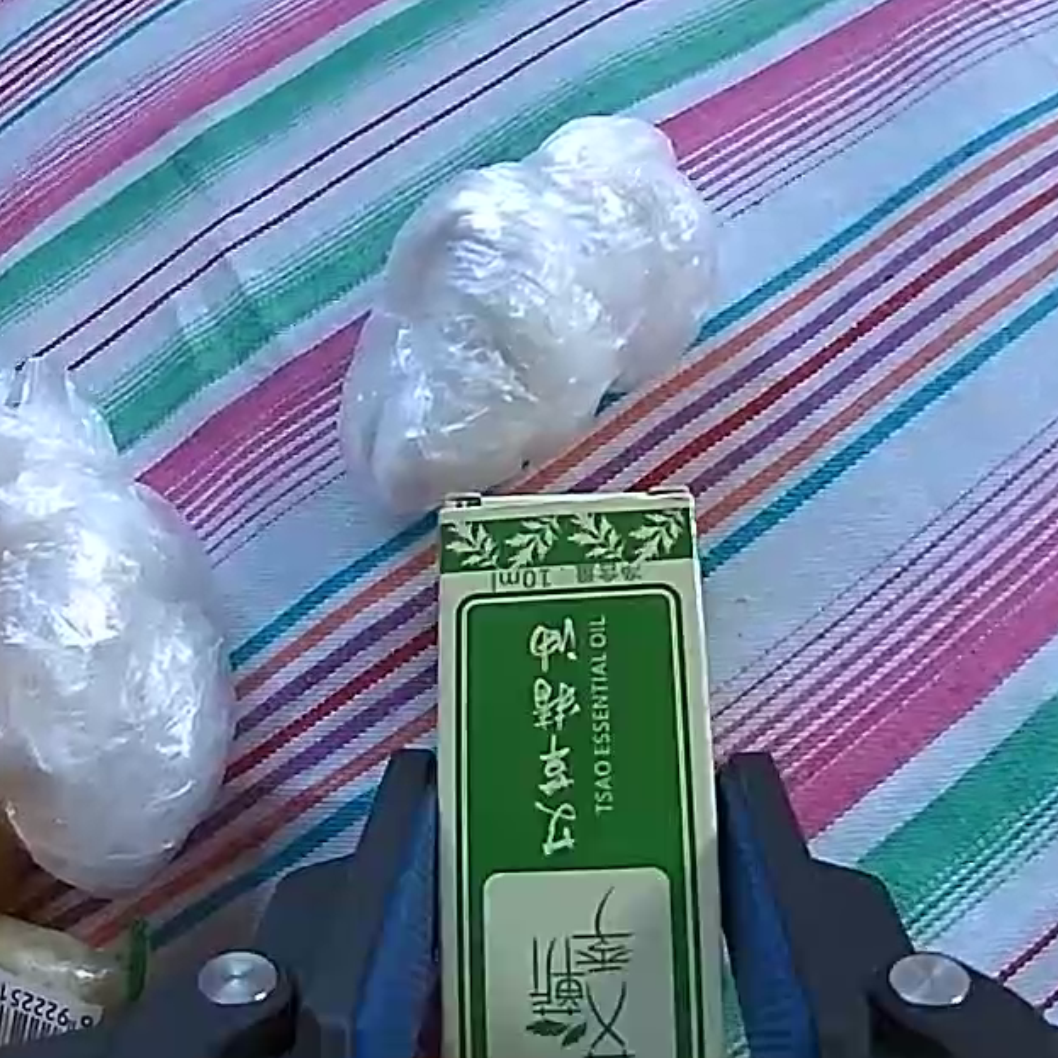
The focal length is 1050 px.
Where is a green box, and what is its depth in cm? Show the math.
Location: (578, 739)
Edge pixels: (441, 801), (714, 798)
Span in the image = √((714 − 441)² + (801 − 798)²) = 273 px
True span ≈ 2.9 cm
Distance = focal length × true span ÷ span in the image = 1050 × 2.9 ÷ 273 = 11.2 cm
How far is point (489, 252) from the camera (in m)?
0.130
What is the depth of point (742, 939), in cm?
9.7
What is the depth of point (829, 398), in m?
0.156
